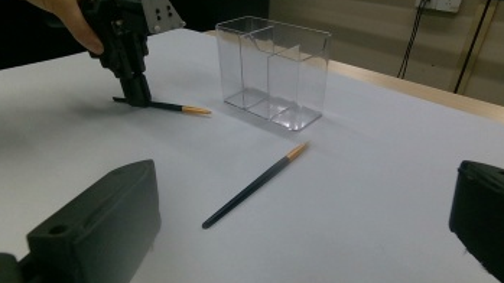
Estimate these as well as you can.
**Estimate depth: the organizer.**
0.362 m or so.

**will need to grip the organizer, how wide is it**
Just about 0.132 m.

**Depth estimate for the pencil at pixel (279, 166), please.**
Depth: 0.303 m.

